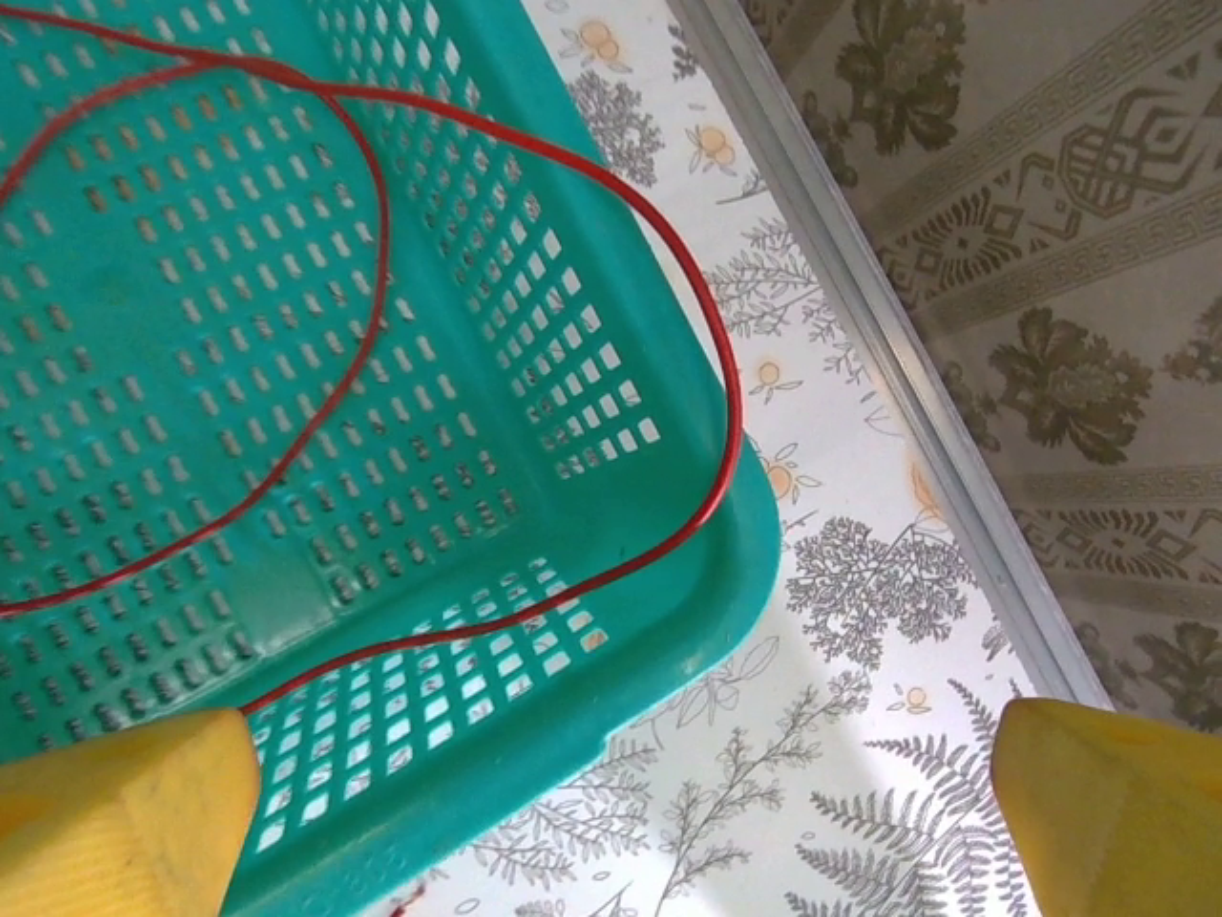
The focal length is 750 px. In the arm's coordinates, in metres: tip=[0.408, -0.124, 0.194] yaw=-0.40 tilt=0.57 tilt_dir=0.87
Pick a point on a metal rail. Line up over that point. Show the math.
Metal rail: pixel (902, 383)
Where the gripper would land: (551, 642)
Error right in the picture ≈ 0.184 m
Error up in the picture ≈ 0.097 m
Picture right, in the arm's axes = (cos(yaw), sin(yaw)) = (cos(-0.40), sin(-0.40)) = (0.921, -0.389)
Picture up, in the arm's axes = (-sin(yaw), cos(yaw)) = (0.389, 0.921)
Move = error right · picture right + error up · picture up = 0.184 · (0.921, -0.389) + 0.097 · (0.389, 0.921) = (0.207, 0.018) m
Goal = tip + move = (0.408, -0.124) + (0.207, 0.018) = (0.615, -0.106) m
Length of the move = √(0.207² + 0.018²) = 0.208 m
Lined up before moving (within 0.02 m)? 0.208 ≥ 0.02, so no
